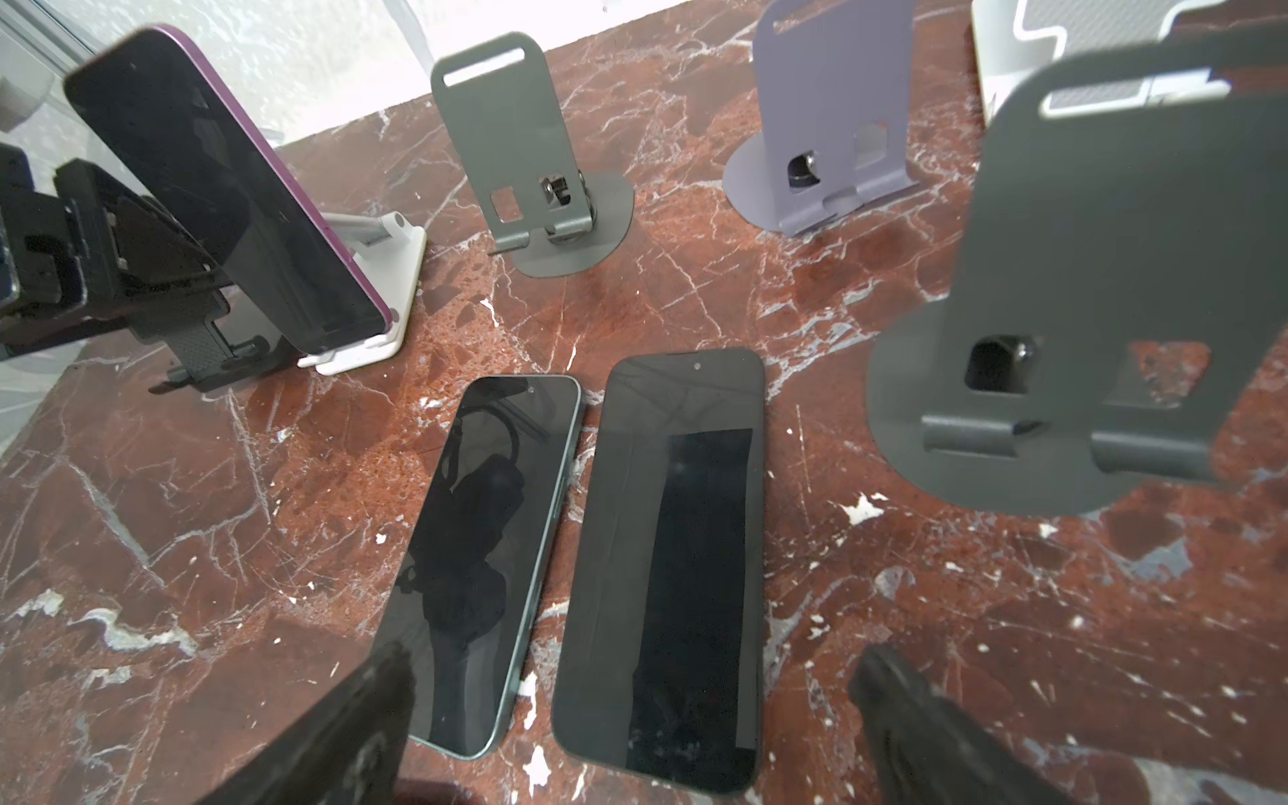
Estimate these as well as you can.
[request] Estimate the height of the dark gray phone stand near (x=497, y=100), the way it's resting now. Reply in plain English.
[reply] As it sits, the dark gray phone stand near (x=497, y=100) is 9.9 cm tall.
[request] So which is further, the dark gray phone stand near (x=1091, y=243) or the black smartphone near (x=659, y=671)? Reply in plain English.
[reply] Between the dark gray phone stand near (x=1091, y=243) and the black smartphone near (x=659, y=671), the greater distance from the camera belongs to the black smartphone.
